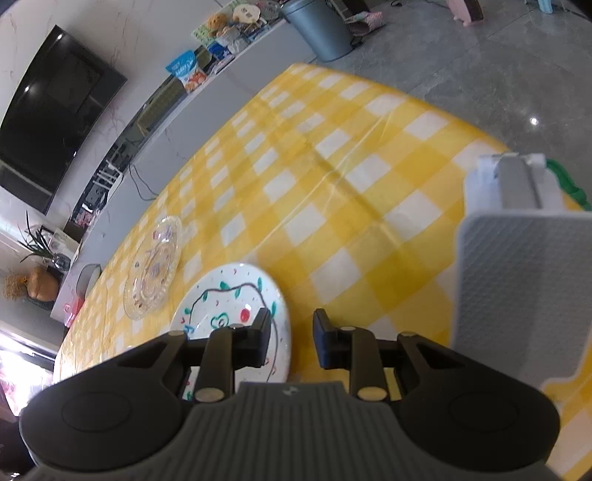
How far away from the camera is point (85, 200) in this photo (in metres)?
1.67

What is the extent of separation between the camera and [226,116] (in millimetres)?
1439

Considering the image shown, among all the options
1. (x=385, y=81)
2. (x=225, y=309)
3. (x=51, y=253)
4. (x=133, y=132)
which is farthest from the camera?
(x=51, y=253)

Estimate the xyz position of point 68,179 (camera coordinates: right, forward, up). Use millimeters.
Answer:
(-1603, 1491, 508)

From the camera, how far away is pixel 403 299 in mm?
144

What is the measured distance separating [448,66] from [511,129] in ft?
1.36

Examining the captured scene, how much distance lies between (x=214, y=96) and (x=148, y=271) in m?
1.33

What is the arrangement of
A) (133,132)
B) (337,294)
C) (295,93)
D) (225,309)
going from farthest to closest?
(133,132)
(295,93)
(225,309)
(337,294)

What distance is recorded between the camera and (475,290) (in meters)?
0.08

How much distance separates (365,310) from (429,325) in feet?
0.13

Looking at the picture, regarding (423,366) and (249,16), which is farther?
(249,16)

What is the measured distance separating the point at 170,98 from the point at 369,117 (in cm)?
170.8

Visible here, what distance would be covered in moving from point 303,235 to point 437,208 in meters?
0.10

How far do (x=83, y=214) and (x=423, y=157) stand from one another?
2.33 meters

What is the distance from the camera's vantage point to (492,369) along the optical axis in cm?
5.7

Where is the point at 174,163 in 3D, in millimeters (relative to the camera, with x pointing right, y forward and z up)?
(-695, 1523, 516)

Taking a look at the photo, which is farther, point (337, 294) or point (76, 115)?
point (76, 115)

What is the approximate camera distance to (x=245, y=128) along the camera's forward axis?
1.230 ft

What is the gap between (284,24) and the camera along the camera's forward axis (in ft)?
3.75

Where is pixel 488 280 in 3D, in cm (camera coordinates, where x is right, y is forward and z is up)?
(7.0, 7.9, -1.1)

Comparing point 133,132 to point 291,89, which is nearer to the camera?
point 291,89

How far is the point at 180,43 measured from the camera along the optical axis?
48.45 inches

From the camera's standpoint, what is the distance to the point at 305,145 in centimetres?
26.3
